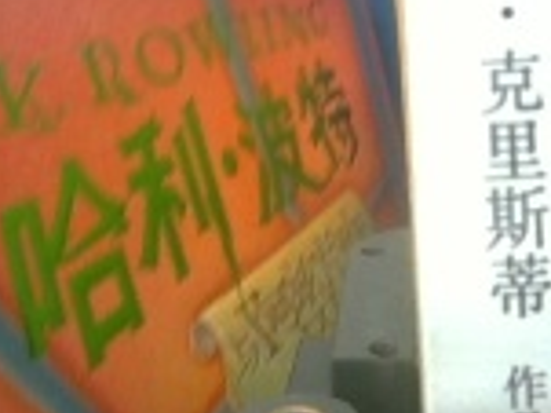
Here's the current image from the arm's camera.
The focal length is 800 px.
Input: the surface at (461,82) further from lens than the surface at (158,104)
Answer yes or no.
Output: no
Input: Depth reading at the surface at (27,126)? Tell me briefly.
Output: Around 4.0 in.
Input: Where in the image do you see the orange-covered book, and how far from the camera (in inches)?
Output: (34,224), 3.9 in
